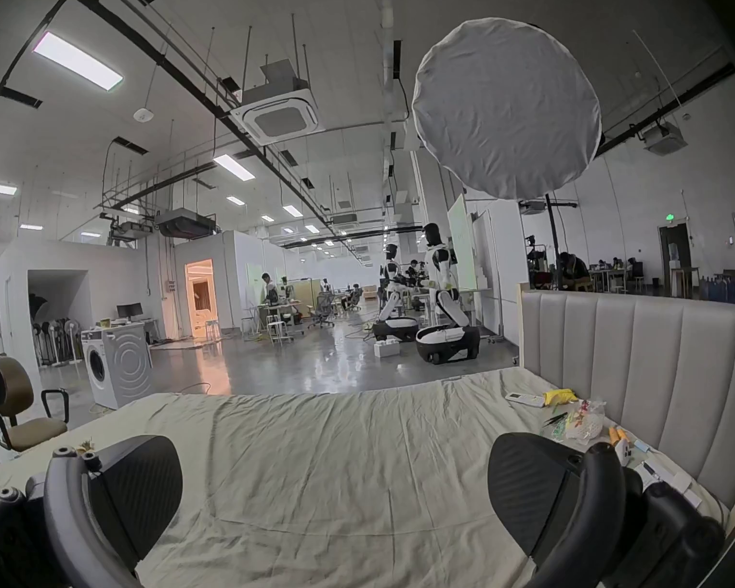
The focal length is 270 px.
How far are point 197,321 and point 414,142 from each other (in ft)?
23.652

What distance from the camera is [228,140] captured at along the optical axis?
195.95 inches

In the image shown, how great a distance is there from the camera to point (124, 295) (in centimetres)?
541.3

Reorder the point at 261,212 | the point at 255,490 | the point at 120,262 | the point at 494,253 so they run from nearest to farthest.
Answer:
the point at 255,490, the point at 494,253, the point at 120,262, the point at 261,212

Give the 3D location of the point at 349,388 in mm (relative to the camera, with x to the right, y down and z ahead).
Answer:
(-166, 933, 2580)

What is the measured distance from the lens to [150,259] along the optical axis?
6.125 m

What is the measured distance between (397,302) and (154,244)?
22.929 ft

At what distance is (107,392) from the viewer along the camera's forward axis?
1.739 meters

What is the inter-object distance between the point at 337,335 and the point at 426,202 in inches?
141.97

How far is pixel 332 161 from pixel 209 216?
13.275 feet

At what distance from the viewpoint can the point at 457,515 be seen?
15.70 inches

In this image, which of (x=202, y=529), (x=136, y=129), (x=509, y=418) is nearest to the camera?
(x=202, y=529)

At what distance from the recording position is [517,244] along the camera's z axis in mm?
2633

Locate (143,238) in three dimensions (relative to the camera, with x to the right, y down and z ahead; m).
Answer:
(-6.495, -1.750, 6.078)

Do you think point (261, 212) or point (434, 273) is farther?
point (261, 212)

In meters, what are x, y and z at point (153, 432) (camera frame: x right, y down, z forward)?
(-0.786, 0.520, 0.716)

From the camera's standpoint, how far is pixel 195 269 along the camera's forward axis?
6.941m

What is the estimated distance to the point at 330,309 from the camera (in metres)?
7.195

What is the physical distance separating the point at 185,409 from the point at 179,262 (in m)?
7.666

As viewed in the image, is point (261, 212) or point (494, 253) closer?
point (494, 253)

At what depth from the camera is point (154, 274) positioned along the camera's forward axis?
612.7 cm

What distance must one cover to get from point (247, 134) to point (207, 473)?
504.9 centimetres

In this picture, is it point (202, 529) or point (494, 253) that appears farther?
point (494, 253)
